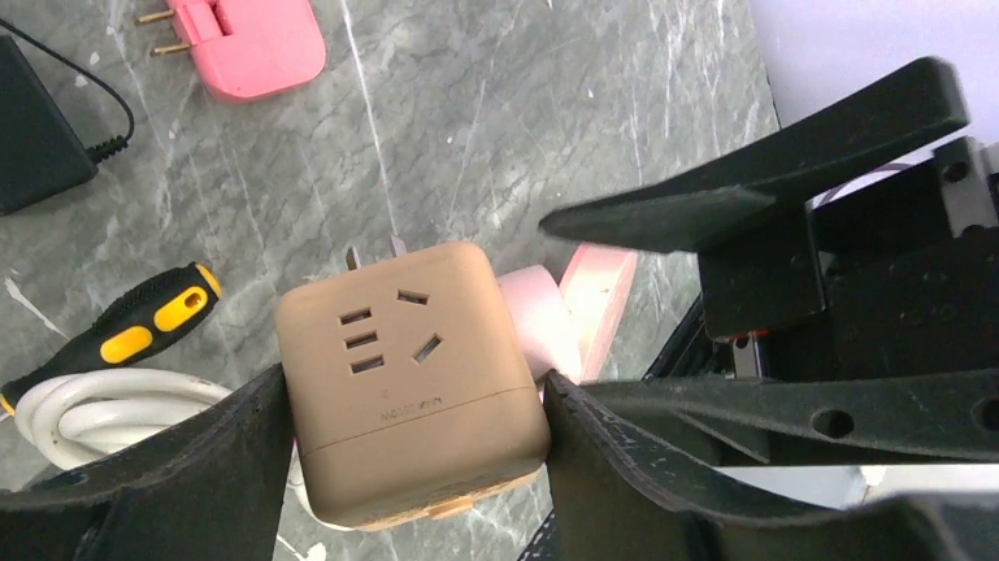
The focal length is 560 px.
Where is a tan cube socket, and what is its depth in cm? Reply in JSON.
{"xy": [422, 435], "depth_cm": 12.2}
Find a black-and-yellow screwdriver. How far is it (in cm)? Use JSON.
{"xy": [151, 317], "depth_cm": 20.0}
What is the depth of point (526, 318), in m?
0.143
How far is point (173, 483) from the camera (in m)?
0.078
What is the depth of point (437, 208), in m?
0.320
